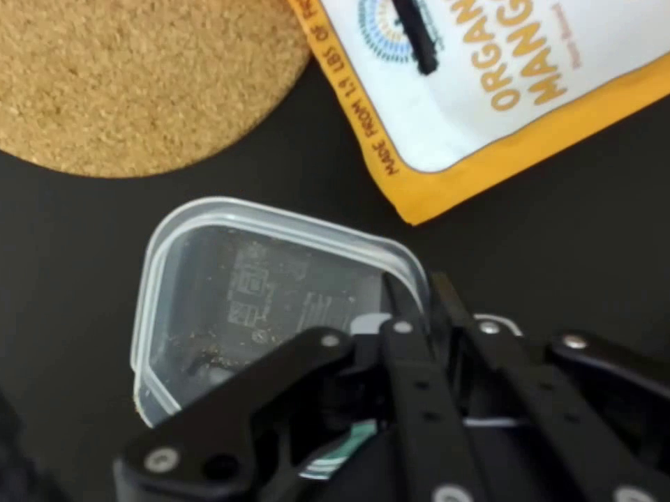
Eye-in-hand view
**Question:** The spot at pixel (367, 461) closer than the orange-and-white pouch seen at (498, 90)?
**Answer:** Yes

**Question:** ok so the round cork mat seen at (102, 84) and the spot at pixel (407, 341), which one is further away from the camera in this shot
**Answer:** The round cork mat seen at (102, 84)

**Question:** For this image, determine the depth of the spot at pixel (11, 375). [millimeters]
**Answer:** 247 millimeters

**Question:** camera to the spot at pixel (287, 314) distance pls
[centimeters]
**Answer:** 19.7 centimeters

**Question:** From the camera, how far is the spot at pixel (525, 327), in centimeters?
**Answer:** 22.4 centimeters

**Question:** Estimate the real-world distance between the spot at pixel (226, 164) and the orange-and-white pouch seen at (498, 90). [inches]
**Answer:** 4.2 inches

